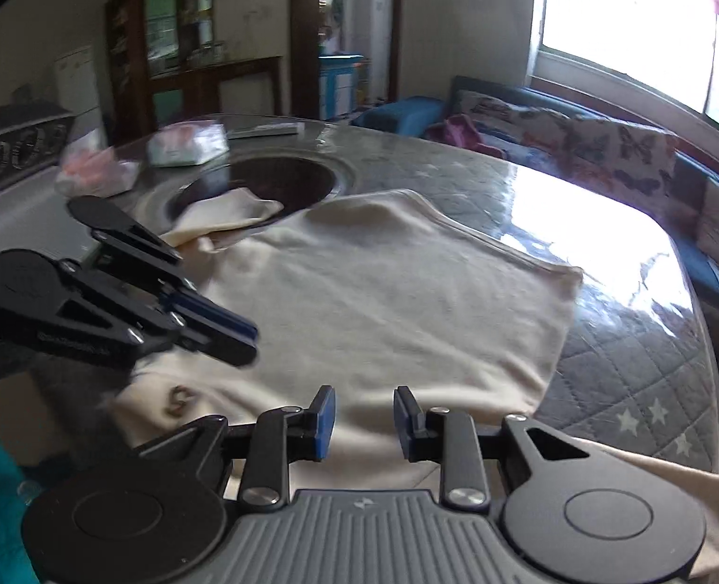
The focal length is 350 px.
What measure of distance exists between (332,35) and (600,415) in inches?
165.04

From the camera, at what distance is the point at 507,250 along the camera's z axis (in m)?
0.316

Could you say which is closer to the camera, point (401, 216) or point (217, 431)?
point (217, 431)

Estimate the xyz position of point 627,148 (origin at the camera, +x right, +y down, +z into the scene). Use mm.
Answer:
(1314, -732, 1238)

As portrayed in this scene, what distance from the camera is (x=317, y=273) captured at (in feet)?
0.944

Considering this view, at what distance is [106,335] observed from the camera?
11.2 cm

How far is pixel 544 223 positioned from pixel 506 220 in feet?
0.172

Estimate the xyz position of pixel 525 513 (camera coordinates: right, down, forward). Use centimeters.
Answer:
(2.9, 3.7, 4.6)

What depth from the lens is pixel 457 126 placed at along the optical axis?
1413 millimetres

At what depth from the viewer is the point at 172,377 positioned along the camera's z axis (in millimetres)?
194

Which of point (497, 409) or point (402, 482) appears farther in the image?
point (497, 409)

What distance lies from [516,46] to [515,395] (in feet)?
6.734

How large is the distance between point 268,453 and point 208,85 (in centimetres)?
253.2

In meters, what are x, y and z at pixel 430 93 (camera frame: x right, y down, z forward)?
(0.422, -1.198, 1.840)

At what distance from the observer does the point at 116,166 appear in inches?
17.15

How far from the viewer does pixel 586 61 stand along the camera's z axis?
65.15 inches

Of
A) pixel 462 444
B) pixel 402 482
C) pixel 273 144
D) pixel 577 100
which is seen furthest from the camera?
pixel 577 100

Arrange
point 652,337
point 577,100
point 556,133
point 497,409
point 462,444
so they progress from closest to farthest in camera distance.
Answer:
point 462,444 < point 497,409 < point 652,337 < point 556,133 < point 577,100

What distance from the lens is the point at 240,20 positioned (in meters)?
2.058

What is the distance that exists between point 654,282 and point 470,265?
252 millimetres

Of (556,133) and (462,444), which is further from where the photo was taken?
(556,133)

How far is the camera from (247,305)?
0.258m

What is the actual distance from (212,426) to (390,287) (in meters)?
0.208
